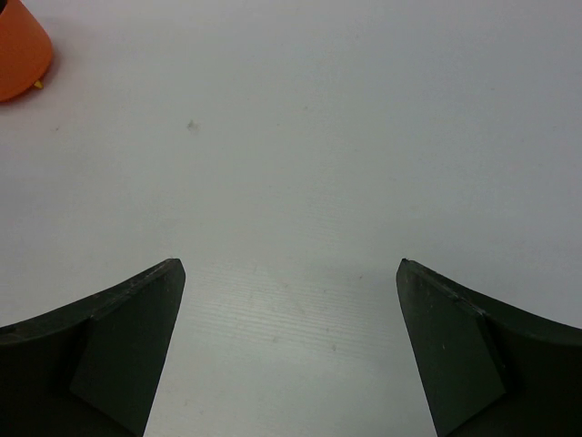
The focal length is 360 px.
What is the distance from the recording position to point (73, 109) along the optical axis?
1.579 feet

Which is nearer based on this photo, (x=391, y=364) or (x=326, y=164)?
(x=391, y=364)

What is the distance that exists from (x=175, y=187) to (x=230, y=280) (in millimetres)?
131

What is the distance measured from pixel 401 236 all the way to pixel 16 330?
1.037 ft

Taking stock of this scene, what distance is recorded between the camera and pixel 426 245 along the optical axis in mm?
336

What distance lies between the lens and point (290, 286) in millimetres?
339

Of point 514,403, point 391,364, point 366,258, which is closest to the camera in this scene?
point 514,403

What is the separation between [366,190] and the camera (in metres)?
0.369

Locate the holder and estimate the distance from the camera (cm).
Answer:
[18, 55], 46.0 cm

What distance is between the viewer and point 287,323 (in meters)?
0.325

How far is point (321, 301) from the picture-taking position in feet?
1.079

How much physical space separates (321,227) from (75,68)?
0.439 meters

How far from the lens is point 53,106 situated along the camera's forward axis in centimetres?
49.0

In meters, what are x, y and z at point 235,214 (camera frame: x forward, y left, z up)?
(0.379, 0.055, 0.003)

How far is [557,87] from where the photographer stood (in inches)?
15.23

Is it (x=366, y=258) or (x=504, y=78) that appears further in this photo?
(x=504, y=78)

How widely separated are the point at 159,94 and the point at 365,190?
0.984 feet

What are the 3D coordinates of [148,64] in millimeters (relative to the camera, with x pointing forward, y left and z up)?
(496, 194, 213)
